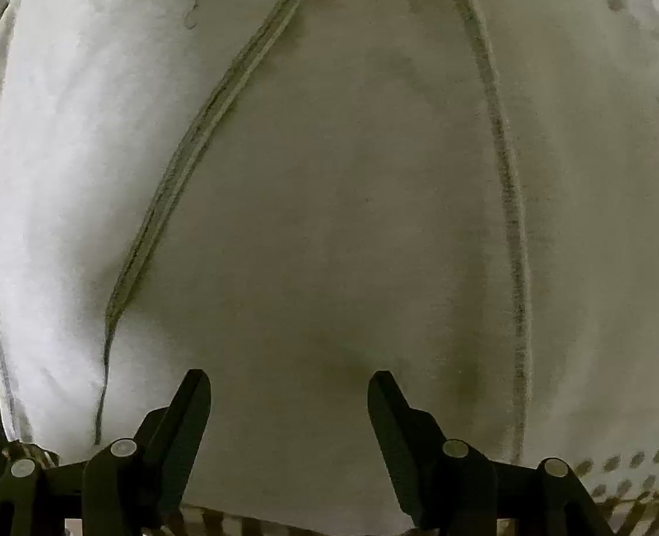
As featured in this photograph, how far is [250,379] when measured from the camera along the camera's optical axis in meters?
0.14

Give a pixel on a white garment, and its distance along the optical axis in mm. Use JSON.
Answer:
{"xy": [349, 216], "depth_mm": 127}

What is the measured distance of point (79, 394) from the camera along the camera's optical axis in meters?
0.17

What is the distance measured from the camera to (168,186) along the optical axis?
0.14 metres

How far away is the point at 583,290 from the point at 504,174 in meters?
0.05

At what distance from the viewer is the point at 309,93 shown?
0.404 ft

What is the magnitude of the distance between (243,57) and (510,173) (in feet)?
0.36

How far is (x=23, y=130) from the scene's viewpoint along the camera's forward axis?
16.1 cm

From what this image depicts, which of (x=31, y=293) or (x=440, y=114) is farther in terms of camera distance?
(x=31, y=293)

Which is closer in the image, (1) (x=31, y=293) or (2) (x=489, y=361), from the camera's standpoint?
(2) (x=489, y=361)

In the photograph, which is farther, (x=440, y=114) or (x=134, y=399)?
(x=134, y=399)

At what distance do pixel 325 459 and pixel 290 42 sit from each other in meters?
0.17

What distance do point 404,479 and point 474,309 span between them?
6.6 centimetres

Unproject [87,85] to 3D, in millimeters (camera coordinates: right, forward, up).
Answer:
(-127, 146, 103)

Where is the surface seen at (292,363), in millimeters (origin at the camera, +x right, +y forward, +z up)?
(-14, 137, -37)

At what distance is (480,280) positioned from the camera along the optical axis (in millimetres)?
119

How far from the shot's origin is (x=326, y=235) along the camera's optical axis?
12.9cm

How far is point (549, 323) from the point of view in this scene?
115mm
